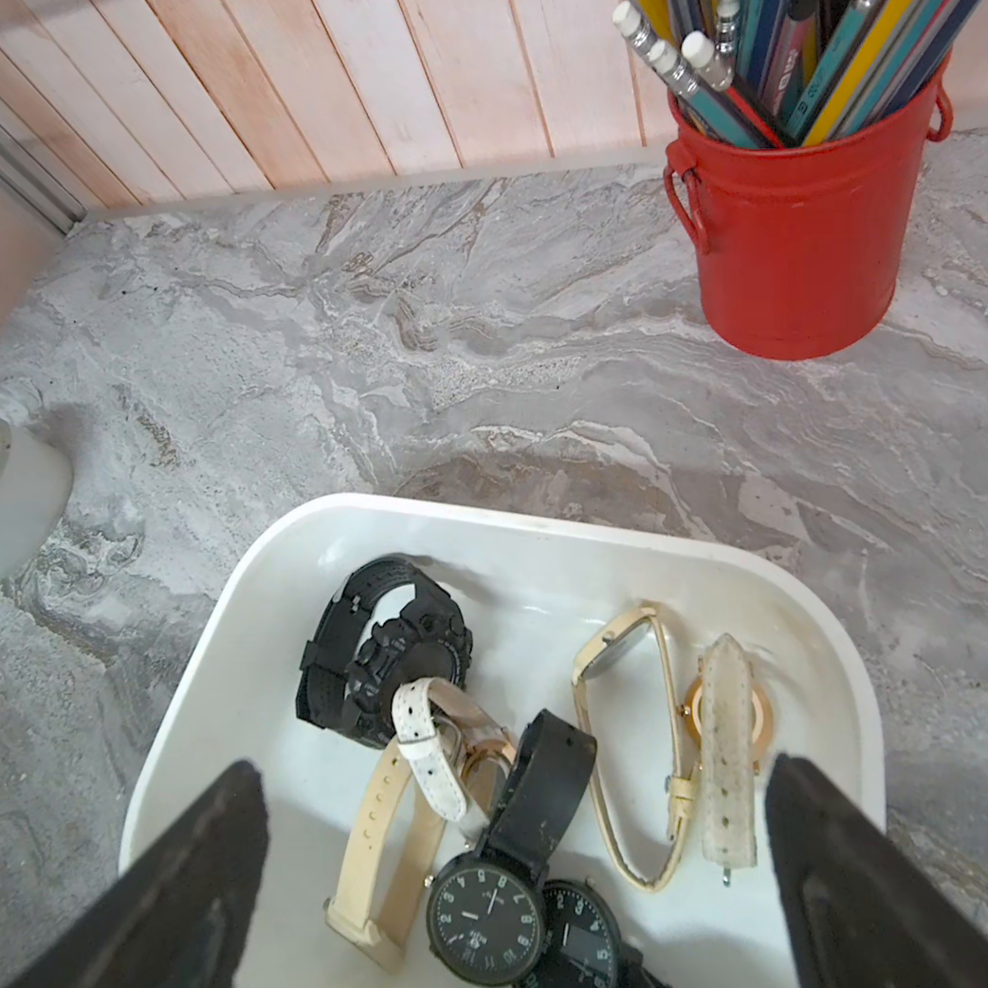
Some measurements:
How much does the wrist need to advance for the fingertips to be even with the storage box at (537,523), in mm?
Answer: 140 mm
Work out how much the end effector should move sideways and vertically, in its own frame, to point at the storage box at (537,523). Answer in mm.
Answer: 3 mm right, 48 mm down
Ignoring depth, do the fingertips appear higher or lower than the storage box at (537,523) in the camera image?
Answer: lower
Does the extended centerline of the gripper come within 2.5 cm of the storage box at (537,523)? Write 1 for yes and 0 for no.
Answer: 0
